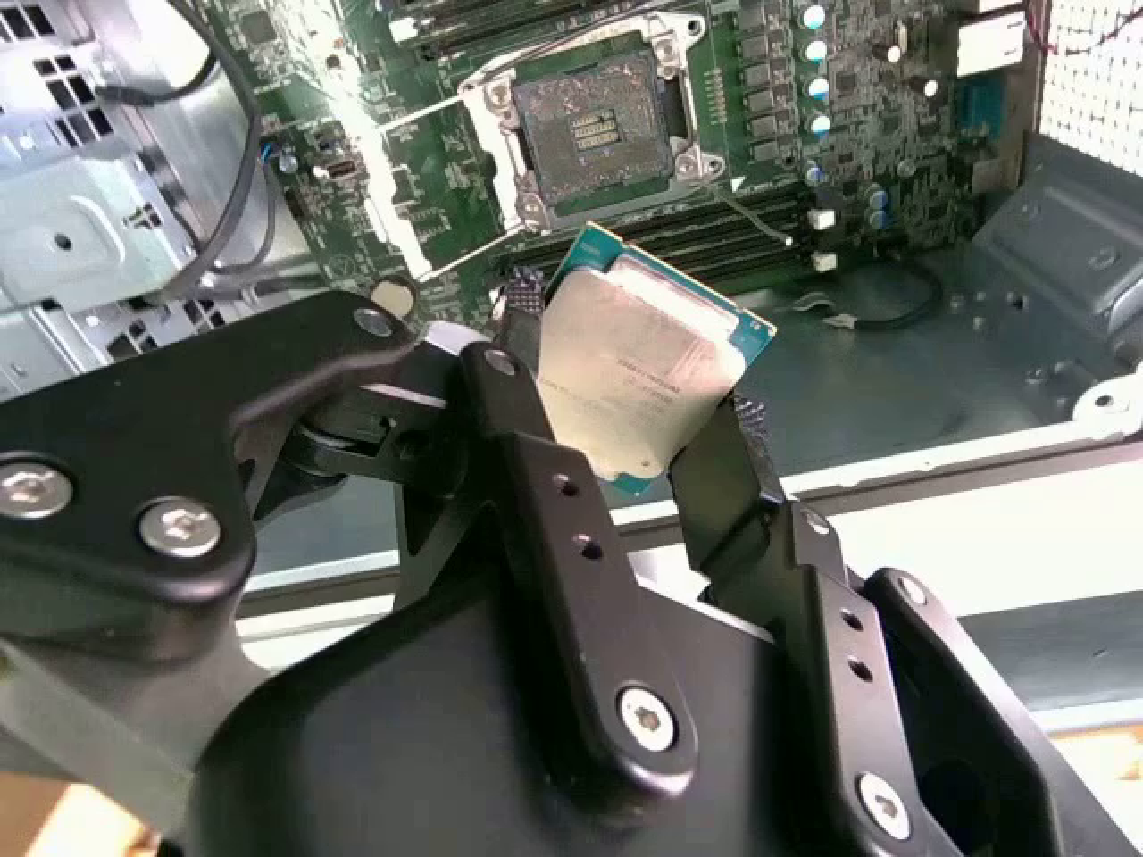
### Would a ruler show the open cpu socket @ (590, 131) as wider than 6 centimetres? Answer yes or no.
Yes.

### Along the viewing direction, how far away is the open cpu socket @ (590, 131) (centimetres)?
~30.1 centimetres.

